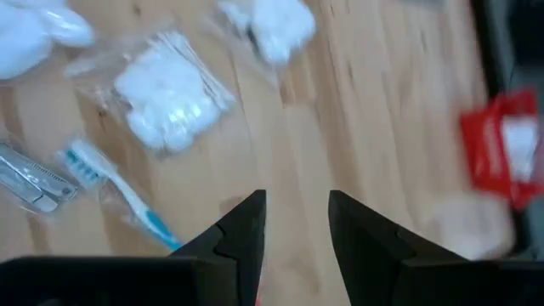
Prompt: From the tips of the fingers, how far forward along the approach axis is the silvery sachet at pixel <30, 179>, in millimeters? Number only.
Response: 74

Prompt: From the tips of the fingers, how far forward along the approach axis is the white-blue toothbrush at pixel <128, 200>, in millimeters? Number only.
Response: 87

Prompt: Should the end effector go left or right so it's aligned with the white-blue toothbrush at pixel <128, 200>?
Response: left

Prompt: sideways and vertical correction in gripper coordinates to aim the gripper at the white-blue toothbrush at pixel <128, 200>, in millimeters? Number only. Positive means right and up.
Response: (-120, -51)

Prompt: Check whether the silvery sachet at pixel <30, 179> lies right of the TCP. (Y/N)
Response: N

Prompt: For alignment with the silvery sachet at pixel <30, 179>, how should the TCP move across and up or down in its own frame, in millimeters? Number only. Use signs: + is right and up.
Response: (-178, -28)

